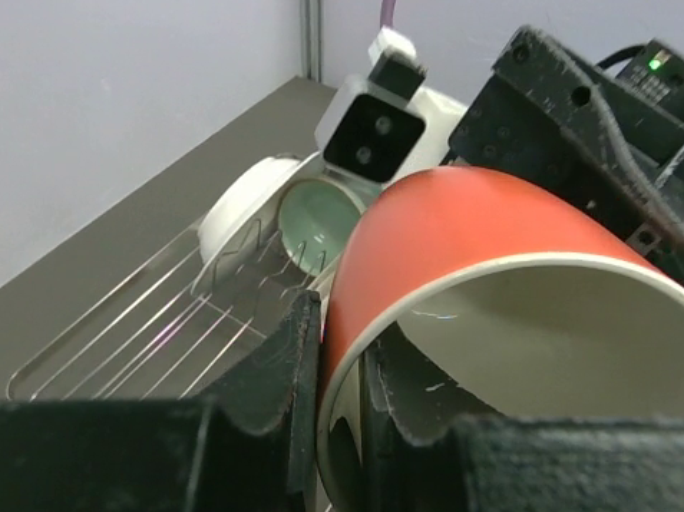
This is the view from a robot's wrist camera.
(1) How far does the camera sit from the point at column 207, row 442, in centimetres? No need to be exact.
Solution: 4 centimetres
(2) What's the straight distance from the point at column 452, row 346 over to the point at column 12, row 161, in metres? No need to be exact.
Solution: 0.62 metres
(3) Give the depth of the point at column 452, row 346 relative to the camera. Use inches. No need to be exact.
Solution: 7 inches
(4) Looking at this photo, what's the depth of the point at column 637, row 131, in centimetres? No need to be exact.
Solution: 21 centimetres
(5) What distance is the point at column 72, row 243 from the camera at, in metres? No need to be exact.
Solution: 0.73 metres
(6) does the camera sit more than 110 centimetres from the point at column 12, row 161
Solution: nope
